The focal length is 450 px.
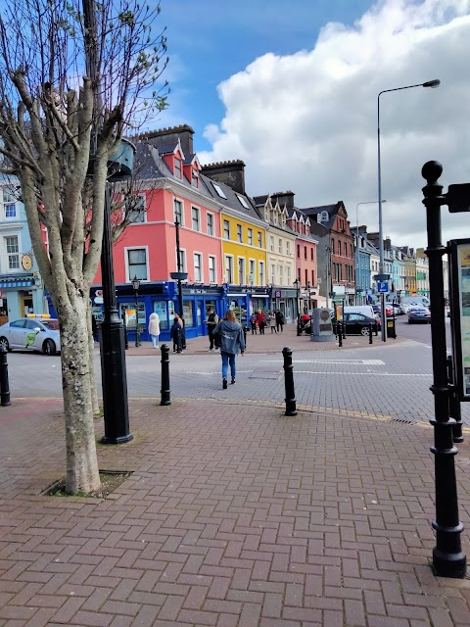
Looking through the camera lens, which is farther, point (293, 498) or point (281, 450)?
point (281, 450)

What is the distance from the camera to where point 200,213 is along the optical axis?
2956cm

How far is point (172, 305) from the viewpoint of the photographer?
25.9m

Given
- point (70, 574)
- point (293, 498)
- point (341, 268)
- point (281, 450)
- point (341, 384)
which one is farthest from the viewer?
point (341, 268)

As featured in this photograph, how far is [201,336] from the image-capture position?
1129 inches

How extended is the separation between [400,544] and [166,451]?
291cm

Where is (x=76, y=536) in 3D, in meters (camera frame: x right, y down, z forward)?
(-1.19, 1.67, 3.42)

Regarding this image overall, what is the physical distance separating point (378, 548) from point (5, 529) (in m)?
2.83

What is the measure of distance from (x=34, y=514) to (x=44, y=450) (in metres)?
1.84

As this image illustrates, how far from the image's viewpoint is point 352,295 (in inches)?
2574

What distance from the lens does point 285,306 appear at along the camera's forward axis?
43781mm

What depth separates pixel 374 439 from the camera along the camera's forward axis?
561 centimetres

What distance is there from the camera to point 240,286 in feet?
113

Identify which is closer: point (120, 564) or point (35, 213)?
point (120, 564)

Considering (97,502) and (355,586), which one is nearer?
(355,586)

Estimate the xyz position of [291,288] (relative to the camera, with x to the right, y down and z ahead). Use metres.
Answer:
(5.50, -2.44, 44.38)

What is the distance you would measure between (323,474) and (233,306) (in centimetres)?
2888

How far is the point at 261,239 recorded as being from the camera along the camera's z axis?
129 feet

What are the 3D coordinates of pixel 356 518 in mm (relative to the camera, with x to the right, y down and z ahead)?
(953, 1604, 3555)

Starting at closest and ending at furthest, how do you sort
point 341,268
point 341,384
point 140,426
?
1. point 140,426
2. point 341,384
3. point 341,268

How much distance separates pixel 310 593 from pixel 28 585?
174 cm

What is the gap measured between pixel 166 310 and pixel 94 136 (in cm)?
2081

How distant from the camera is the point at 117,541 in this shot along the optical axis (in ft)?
10.9
